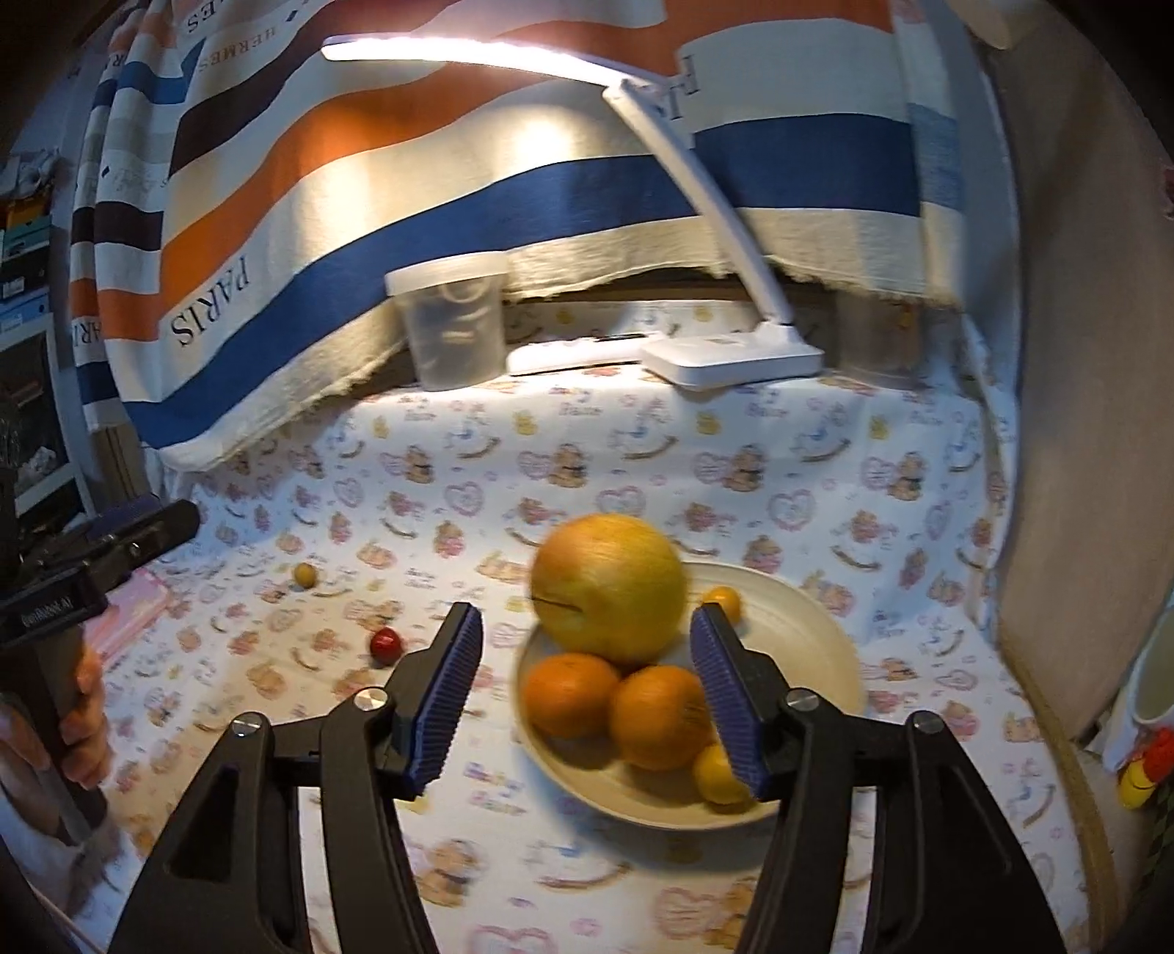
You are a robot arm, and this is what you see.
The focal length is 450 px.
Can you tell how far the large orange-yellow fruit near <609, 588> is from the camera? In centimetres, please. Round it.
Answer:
21 cm
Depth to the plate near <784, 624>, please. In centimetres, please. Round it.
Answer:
26 cm
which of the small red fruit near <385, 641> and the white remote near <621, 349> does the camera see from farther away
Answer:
the white remote
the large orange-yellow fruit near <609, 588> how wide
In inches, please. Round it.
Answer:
3 in
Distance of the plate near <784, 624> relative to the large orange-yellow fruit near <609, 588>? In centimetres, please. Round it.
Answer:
13 cm
